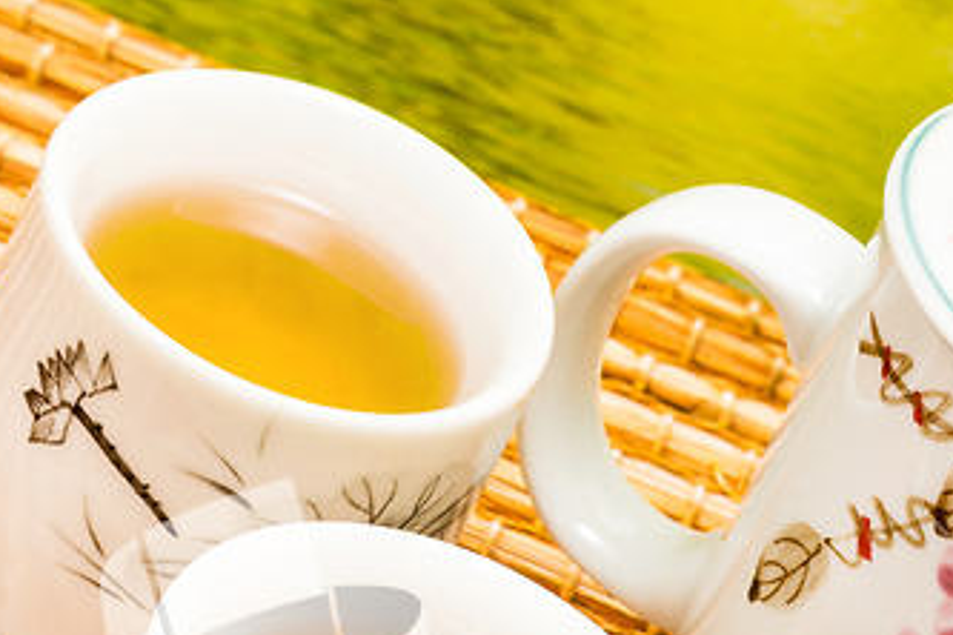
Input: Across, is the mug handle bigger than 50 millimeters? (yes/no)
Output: No
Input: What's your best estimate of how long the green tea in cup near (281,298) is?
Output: 51 millimeters, roughly.
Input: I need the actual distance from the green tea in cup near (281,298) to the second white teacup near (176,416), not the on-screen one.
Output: I get 60 millimeters.
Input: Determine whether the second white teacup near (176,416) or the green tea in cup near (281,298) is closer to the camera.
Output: The second white teacup is nearer the lens.
